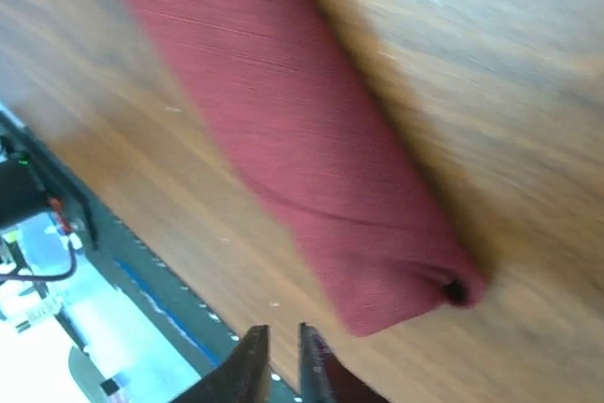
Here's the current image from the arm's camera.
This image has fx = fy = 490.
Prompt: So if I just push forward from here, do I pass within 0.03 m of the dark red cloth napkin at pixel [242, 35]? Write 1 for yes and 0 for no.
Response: 0

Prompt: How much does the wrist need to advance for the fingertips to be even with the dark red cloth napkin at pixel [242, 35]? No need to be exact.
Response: 8 cm

